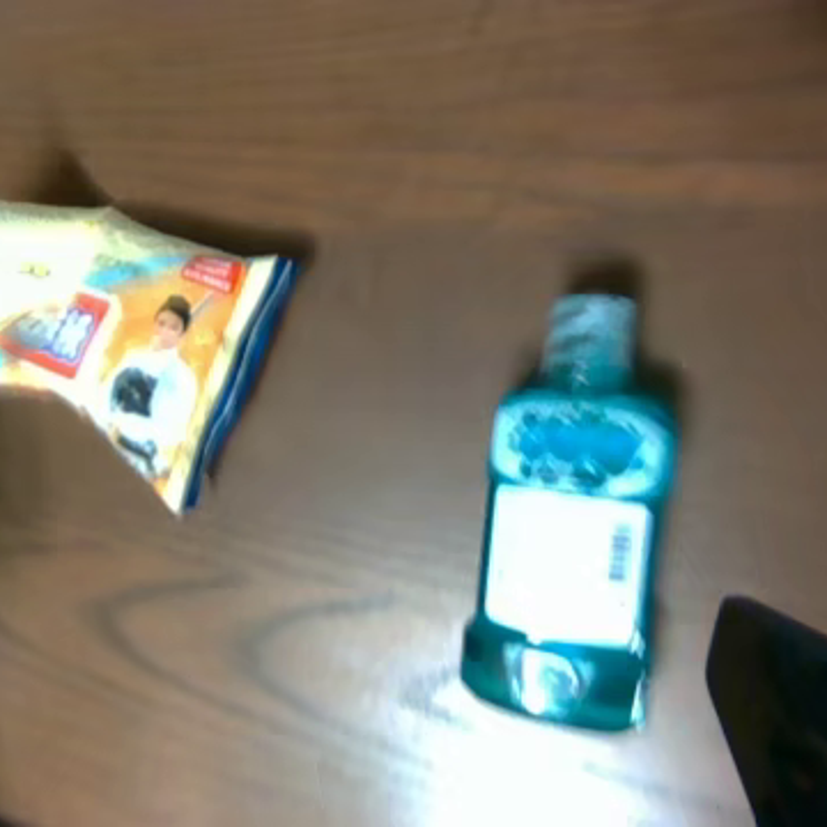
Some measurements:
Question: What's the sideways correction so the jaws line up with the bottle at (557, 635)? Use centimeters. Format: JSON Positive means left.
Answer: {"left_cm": -10}

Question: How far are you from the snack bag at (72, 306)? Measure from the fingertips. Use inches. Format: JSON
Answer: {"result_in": 12}

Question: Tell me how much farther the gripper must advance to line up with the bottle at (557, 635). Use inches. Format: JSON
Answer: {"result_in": 6}

